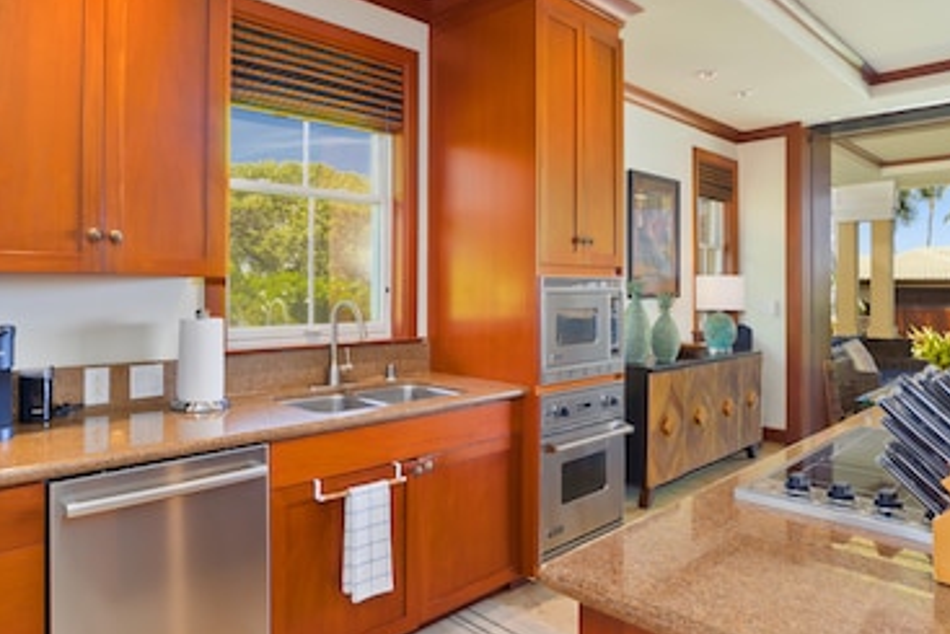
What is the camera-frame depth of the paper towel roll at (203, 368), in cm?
221.3
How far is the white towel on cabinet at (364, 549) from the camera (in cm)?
219.5
